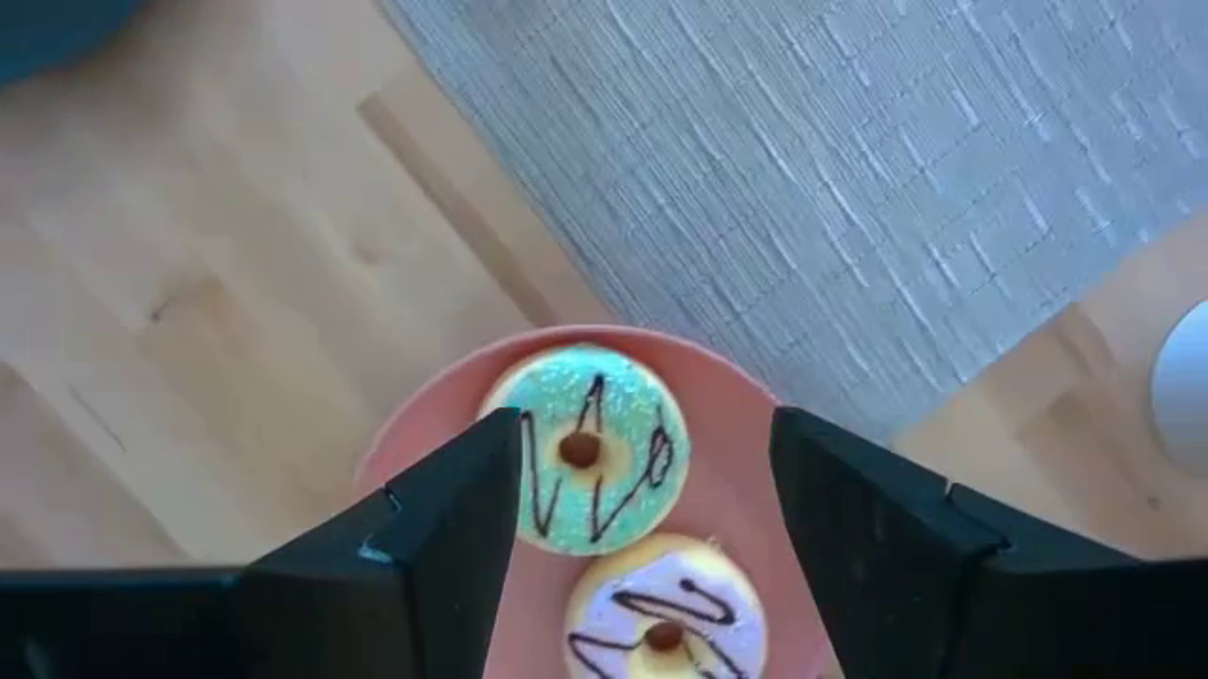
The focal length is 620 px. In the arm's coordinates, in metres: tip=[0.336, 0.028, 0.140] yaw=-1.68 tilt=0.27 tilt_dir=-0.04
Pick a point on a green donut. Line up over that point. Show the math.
Green donut: at (584, 451)
Spot straight below the gripper: (638, 364)
Error right in the image ≈ -0.019 m
Error up in the image ≈ -0.033 m
Image right, in the arm's axes = (cos(yaw), sin(yaw)) = (cos(-1.68), sin(-1.68)) = (-0.109, -0.994)
Image up, in the arm's axes = (-sin(yaw), cos(yaw)) = (0.994, -0.109)
Move = error right × image right + error up × image up = -0.019 × (-0.109, -0.994) + (-0.033) × (0.994, -0.109) = (-0.031, 0.022) m
New position = tip + move = (0.336, 0.028) + (-0.031, 0.022) = (0.305, 0.050) m
Distance to move = √((-0.031)² + 0.022²) = 0.038 m
Lined up before the move (within 0.02 m)? 0.038 ≥ 0.02, so no
